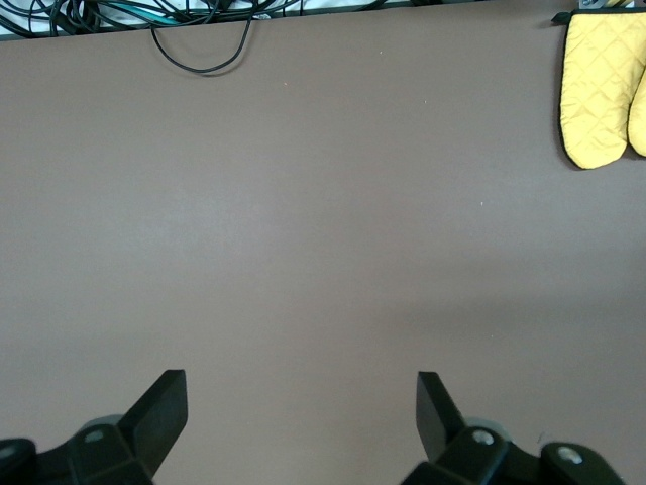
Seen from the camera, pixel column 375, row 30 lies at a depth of 23.7 in.
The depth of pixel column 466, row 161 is 23.7 in.
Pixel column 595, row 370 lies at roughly 23.8 in from the camera.
